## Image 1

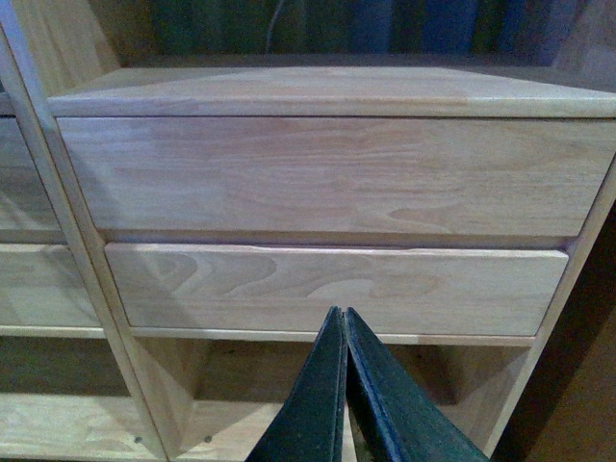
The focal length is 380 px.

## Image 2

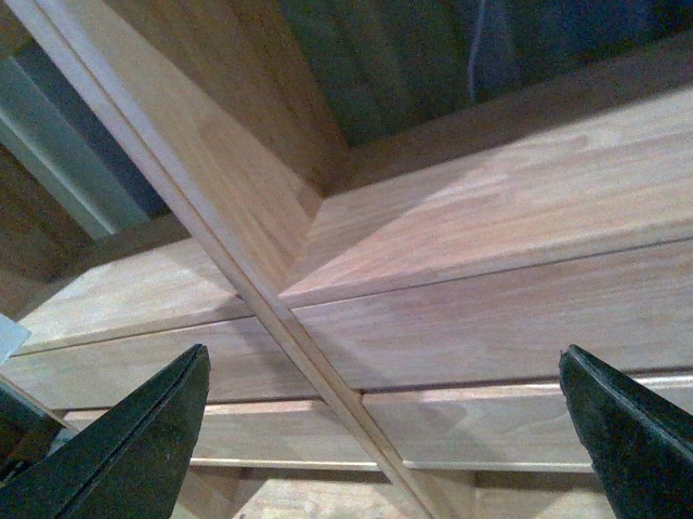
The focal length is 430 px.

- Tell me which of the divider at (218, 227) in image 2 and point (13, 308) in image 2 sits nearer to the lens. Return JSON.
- {"value": "divider at (218, 227) in image 2"}
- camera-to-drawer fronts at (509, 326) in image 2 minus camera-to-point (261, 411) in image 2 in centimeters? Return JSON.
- {"value_cm": -21.3}
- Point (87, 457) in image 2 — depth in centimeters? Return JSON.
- {"value_cm": 6.5}
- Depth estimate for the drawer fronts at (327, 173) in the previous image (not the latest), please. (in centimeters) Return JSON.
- {"value_cm": 38.9}
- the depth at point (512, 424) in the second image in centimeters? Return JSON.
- {"value_cm": 44.2}
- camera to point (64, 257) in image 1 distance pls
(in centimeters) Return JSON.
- {"value_cm": 47.4}
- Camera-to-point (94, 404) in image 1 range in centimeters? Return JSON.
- {"value_cm": 85.7}
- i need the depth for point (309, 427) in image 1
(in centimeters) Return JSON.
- {"value_cm": 6.1}
